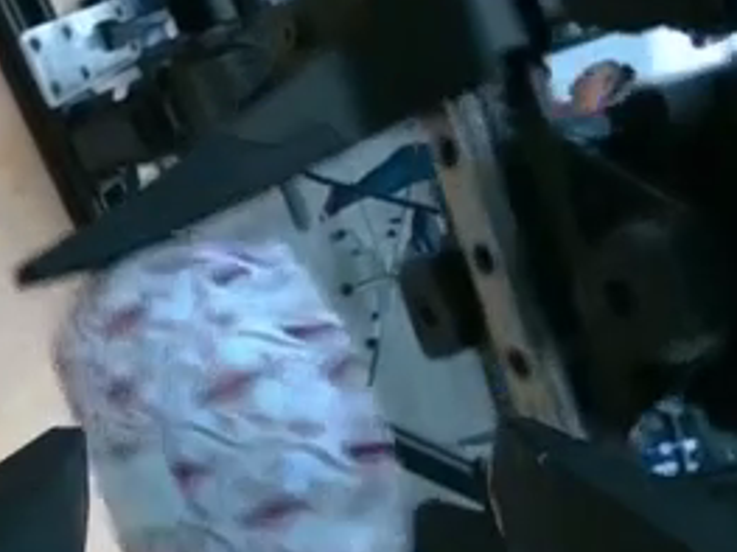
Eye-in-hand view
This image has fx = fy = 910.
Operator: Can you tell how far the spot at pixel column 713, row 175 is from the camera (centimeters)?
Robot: approximately 14.9 centimeters
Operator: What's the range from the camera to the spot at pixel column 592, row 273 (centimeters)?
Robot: approximately 15.1 centimeters
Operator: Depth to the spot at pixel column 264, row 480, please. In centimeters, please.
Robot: approximately 10.6 centimeters
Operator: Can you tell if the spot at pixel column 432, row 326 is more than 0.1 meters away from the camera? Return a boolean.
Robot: true
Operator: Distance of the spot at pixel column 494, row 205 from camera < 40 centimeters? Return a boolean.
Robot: true
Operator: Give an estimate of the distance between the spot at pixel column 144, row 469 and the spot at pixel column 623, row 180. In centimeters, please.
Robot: approximately 8.7 centimeters
